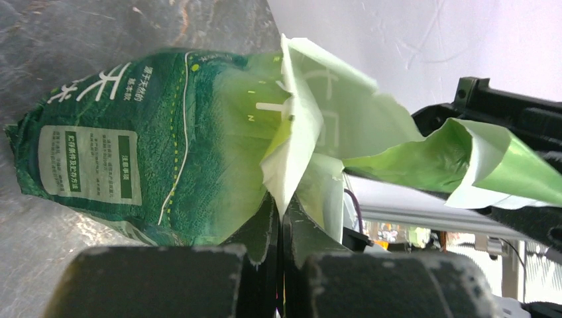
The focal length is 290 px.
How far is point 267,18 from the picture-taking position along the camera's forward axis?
18.33 inches

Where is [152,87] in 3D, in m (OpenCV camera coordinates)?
(-0.070, -0.038, 0.151)

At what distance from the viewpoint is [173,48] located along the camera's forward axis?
1.051 ft

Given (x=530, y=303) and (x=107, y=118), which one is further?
(x=530, y=303)

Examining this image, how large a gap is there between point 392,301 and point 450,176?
137mm

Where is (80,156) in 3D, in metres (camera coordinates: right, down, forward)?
(-0.121, -0.002, 0.168)

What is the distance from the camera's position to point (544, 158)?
13.5 centimetres

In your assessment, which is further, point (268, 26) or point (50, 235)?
point (268, 26)

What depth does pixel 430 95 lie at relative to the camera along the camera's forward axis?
510 mm

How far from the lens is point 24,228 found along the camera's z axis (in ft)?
0.706

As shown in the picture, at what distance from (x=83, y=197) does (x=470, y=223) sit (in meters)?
0.745

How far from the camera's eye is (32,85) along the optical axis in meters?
0.218

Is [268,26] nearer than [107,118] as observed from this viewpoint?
No

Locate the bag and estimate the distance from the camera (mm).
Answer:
[139,146], 155 mm

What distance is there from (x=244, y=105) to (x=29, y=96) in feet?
0.631

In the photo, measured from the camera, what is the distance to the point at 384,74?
519mm

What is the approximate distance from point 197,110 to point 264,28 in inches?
14.34

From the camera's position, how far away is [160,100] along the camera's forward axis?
150mm
